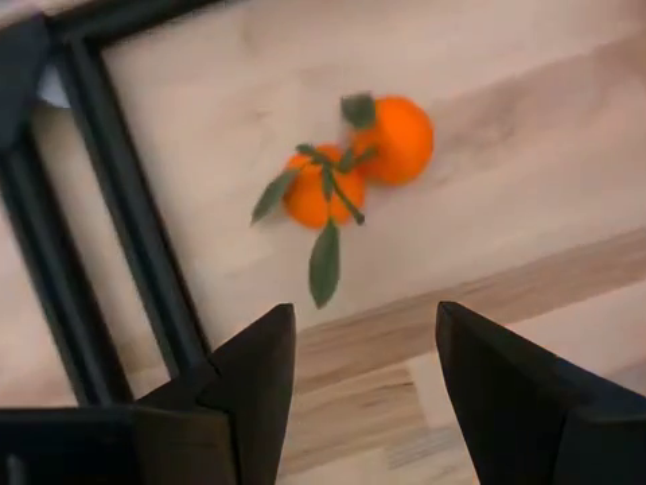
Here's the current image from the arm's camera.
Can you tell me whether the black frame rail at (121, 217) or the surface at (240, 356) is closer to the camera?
the surface at (240, 356)
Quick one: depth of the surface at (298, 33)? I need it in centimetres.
24.7 cm
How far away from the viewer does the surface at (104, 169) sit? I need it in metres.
0.235 m
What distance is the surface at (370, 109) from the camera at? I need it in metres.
0.212 m
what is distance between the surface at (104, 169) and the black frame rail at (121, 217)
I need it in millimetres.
28 mm
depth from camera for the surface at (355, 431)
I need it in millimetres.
255 mm
